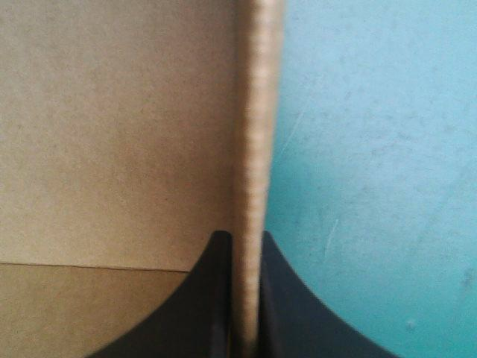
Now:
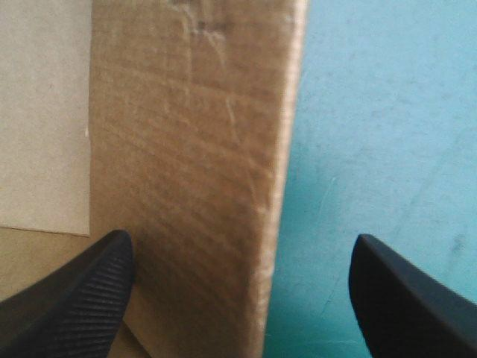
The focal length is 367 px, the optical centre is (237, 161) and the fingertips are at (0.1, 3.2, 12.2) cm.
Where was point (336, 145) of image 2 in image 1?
[337, 187]
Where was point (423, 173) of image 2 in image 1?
[429, 209]
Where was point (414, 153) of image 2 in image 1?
[419, 189]
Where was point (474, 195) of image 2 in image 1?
out of view
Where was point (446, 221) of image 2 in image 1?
[456, 256]
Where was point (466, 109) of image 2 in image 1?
[470, 141]
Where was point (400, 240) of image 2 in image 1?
[409, 278]
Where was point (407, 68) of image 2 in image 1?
[406, 102]
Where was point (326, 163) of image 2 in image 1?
[327, 205]
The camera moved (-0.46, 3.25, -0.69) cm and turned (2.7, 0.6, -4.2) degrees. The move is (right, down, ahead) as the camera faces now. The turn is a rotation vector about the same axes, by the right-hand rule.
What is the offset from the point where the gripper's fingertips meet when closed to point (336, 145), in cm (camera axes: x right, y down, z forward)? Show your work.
In image 1: (337, 187)
Lens distortion: small
Corrected for the turn = (337, 187) rotated by (-2.7, -0.6, 4.2) degrees = (331, 211)
Disparity in y = 211 - 145 = 66 px
Pixels from centre = 211 - 161 = 50 px
Depth = (focal length * move down - pixels from centre * move ahead) / disparity = (367 * 3.25 - 50 * (-0.69)) / 66 = (1192.75 - (-34.5)) / 66 = 1227.25 / 66 = 18.6 cm
Right of the camera = (x - centre x) * depth / focal length = (336 - 237) * 18.6 / 367 = 5.0 cm
Down from the camera = (y - centre y) * depth / focal length = (145 - 161) * 18.6 / 367 = -0.8 cm
Offset = (right, down, depth) - fingertips = (5.0, -0.8, 18.6) - (0.1, 3.2, 12.2) = (4.9, -4.0, 6.4) cm
Would the fingertips close on that exact spot? no
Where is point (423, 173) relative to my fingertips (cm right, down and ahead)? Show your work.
In image 1: (429, 209)
Lens distortion: small
Corrected for the turn = (429, 209) rotated by (-2.7, -0.6, 4.2) degrees = (421, 240)
Disparity in y = 240 - 173 = 67 px
Pixels from centre = 240 - 161 = 79 px
Depth = (focal length * move down - pixels from centre * move ahead) / disparity = (367 * 3.25 - 79 * (-0.69)) / 67 = (1192.75 - (-54.51)) / 67 = 1247.26 / 67 = 18.6 cm
Right of the camera = (x - centre x) * depth / focal length = (423 - 237) * 18.6 / 367 = 9.4 cm
Down from the camera = (y - centre y) * depth / focal length = (173 - 161) * 18.6 / 367 = 0.6 cm
Offset = (right, down, depth) - fingertips = (9.4, 0.6, 18.6) - (0.1, 3.2, 12.2) = (9.3, -2.6, 6.4) cm
Would the fingertips close on that exact spot? no
